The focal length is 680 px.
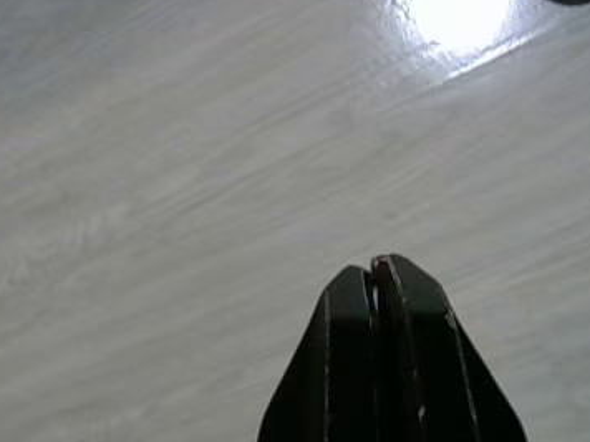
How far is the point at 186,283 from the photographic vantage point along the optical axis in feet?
1.818

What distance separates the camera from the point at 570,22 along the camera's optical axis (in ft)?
1.392

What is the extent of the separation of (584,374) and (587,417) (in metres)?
0.050

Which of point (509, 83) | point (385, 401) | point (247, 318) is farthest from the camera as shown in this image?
point (247, 318)

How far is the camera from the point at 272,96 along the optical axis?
470mm

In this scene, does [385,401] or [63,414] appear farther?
[63,414]

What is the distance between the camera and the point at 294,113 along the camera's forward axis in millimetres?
473

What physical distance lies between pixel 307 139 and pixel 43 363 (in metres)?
0.325

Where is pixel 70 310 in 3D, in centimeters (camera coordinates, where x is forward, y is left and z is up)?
(57.9, 19.1, -7.6)

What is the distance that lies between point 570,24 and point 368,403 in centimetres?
41.8

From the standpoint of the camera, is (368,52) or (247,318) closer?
(368,52)

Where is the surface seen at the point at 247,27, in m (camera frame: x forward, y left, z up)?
(0.448, 0.032, 0.129)

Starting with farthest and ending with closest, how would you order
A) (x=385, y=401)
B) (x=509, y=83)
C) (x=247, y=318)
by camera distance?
1. (x=247, y=318)
2. (x=509, y=83)
3. (x=385, y=401)

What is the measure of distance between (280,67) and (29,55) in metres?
0.175

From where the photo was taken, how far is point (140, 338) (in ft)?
1.924

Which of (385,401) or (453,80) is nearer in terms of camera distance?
(385,401)

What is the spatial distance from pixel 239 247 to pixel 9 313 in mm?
217

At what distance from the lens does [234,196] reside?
510 mm

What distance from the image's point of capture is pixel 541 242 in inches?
19.73

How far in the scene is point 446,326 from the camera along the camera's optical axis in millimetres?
80

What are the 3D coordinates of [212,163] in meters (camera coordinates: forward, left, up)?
(0.498, 0.060, 0.043)

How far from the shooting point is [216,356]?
0.589 meters

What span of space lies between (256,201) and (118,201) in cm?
10.6
